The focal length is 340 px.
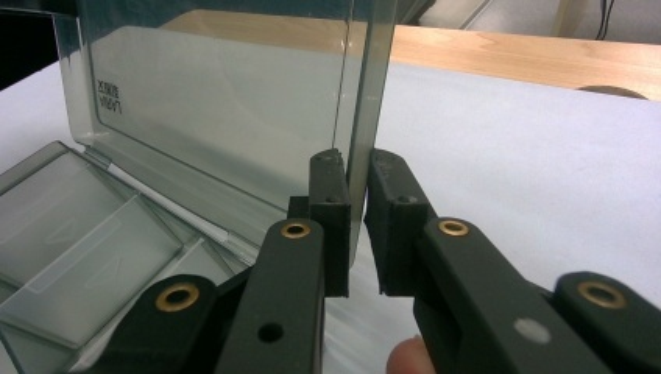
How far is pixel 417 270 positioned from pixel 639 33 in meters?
1.813

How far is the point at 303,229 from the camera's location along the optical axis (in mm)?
72

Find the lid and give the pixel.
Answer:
(217, 100)

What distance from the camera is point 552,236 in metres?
0.141

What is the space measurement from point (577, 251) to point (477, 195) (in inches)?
1.78

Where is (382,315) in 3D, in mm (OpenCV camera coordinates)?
(21, 51, 134)

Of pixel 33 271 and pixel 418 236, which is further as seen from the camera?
pixel 33 271

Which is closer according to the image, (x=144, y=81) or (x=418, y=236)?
(x=418, y=236)

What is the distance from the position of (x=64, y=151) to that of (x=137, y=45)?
0.081m

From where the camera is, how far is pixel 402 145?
196 millimetres

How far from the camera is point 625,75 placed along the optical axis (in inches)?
8.98

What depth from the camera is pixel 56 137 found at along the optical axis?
29.0 cm

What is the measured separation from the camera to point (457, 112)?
206 mm

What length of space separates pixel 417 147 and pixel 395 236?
0.410 ft

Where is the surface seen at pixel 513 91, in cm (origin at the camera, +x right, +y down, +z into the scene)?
(11.4, -6.0, 21.0)

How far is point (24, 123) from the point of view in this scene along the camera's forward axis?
1.049 feet

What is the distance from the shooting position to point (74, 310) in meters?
0.140

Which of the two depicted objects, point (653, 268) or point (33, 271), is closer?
point (653, 268)
